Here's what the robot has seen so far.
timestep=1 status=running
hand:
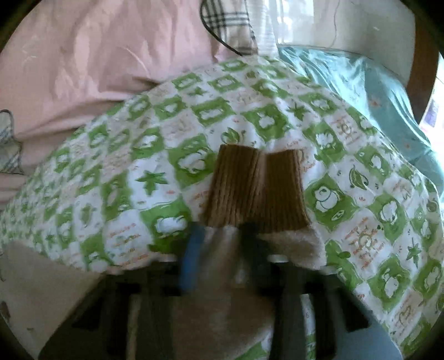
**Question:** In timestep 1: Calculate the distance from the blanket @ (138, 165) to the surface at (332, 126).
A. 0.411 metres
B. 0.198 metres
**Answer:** B

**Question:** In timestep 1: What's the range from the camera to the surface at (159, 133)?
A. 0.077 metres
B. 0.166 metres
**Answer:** B

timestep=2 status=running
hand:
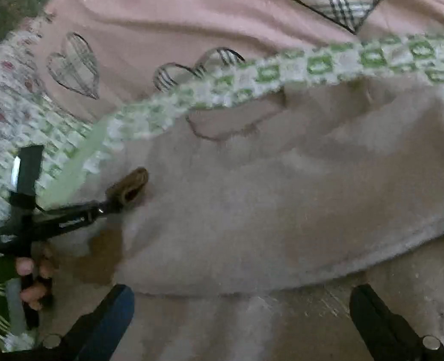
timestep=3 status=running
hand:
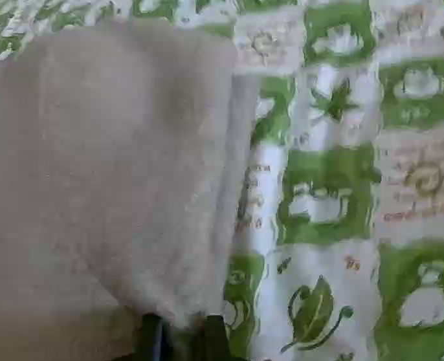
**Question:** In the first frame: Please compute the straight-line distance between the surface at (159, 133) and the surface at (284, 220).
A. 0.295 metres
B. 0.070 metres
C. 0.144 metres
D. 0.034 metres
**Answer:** C

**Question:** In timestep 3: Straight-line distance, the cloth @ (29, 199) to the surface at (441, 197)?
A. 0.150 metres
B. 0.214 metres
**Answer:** A

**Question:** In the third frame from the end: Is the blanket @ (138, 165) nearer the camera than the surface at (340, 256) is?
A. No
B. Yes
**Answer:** A

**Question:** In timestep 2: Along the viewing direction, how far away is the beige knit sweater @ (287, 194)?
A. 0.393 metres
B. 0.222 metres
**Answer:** B

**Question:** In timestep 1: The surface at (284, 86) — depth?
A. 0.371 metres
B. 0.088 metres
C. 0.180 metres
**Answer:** C

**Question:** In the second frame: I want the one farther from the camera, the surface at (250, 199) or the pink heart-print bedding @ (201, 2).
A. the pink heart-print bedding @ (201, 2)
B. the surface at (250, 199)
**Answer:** A

